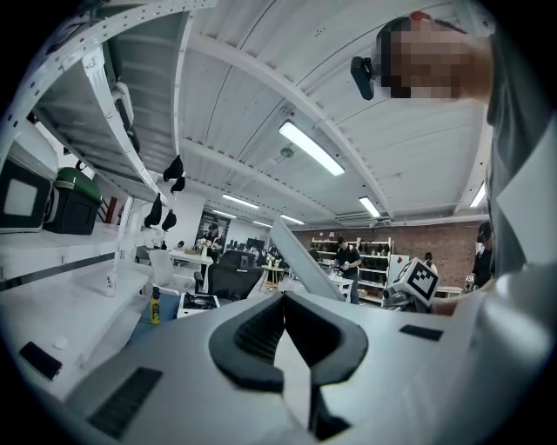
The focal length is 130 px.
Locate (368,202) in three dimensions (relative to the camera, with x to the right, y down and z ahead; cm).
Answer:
(193.4, -46.3, 256.5)

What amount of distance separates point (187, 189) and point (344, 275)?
5.896 m

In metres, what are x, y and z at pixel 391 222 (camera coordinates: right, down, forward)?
(3.415, -0.030, 3.368)

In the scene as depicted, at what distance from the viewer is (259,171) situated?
2941 mm

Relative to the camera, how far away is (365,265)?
3440 millimetres

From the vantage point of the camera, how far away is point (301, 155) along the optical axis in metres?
2.213

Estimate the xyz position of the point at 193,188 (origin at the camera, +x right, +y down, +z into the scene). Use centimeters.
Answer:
(-328.9, -135.8, 436.7)

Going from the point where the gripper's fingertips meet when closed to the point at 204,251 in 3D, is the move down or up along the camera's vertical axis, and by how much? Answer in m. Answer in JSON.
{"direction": "down", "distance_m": 0.458}

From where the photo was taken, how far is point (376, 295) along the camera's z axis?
305.4 cm

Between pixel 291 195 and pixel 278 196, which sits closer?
pixel 291 195

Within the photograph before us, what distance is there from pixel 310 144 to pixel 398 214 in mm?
3714

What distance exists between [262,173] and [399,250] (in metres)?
4.387

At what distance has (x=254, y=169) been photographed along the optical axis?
9.392ft

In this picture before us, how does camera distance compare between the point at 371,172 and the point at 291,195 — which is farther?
the point at 291,195

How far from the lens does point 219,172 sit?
3.236 metres

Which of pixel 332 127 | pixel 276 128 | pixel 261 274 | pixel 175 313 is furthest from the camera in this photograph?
pixel 276 128

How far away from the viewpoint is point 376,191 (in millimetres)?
2372

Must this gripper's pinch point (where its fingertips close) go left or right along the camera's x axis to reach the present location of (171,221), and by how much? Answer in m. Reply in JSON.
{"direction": "left", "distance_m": 1.437}

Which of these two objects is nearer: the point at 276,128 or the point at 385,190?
the point at 276,128

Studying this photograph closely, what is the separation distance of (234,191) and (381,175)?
4141 millimetres

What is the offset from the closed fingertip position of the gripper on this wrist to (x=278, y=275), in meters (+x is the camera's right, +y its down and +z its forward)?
(-0.075, 1.320, 3.270)

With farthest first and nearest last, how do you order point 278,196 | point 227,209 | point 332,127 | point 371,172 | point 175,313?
point 227,209, point 278,196, point 371,172, point 332,127, point 175,313

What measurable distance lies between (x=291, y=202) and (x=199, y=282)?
371.3 centimetres

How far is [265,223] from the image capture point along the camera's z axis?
5.145 m

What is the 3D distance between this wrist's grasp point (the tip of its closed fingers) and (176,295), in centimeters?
119.8

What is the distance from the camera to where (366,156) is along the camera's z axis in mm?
1808

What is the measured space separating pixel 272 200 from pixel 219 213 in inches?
86.36
